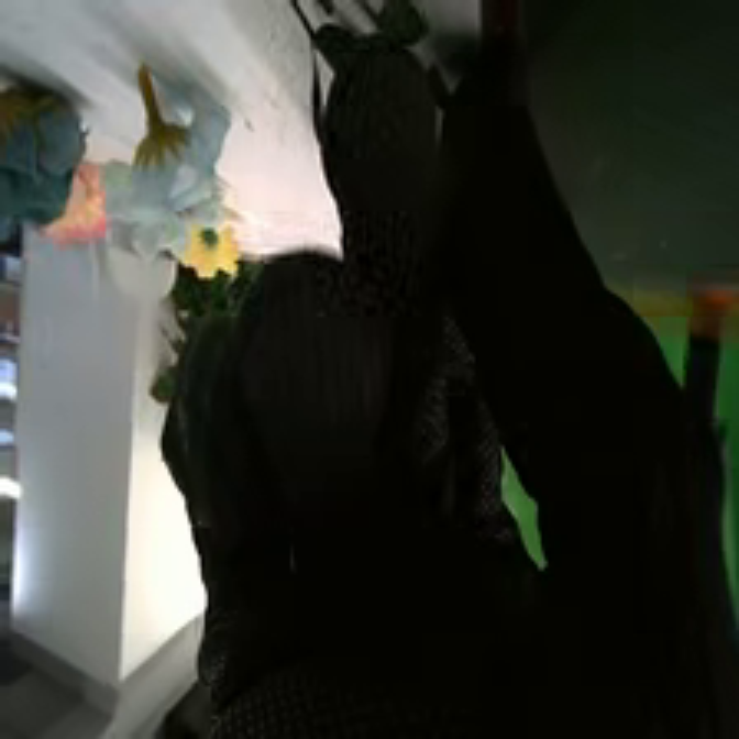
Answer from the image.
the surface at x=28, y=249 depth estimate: 2.67 metres
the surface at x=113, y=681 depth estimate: 2.66 metres
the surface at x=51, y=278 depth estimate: 2.64 metres
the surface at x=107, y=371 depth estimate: 2.59 metres
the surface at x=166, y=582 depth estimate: 3.04 metres
